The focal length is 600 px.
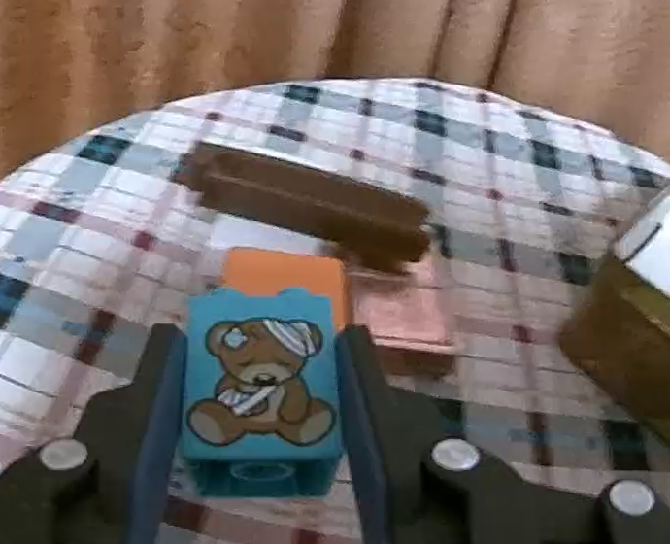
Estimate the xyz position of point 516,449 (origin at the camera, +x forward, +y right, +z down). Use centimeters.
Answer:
(20.5, 6.7, 6.6)

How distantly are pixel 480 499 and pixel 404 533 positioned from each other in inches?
0.43

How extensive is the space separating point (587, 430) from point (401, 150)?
0.619 ft

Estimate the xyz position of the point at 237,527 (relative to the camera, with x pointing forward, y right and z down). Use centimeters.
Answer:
(16.2, -2.6, 7.6)

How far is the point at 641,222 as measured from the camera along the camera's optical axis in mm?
261

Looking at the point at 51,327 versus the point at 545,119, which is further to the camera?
the point at 545,119

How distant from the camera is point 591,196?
352 millimetres

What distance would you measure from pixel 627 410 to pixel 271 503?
154 mm

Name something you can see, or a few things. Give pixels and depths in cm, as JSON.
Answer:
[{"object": "bandaged teddy bear", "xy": [261, 386], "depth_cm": 11.0}, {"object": "plaid-clothed round table", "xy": [43, 269], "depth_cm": 20.5}]

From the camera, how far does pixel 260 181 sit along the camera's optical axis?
22.0 centimetres

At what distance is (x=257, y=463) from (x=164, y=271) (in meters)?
0.14

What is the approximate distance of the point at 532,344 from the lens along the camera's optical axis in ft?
0.81

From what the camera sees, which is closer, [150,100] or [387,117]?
[387,117]

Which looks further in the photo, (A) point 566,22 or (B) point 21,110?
(B) point 21,110

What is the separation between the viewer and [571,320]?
0.25m

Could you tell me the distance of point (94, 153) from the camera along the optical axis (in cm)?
26.4

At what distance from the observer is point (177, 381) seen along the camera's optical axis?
0.350 ft

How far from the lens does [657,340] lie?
20.8cm
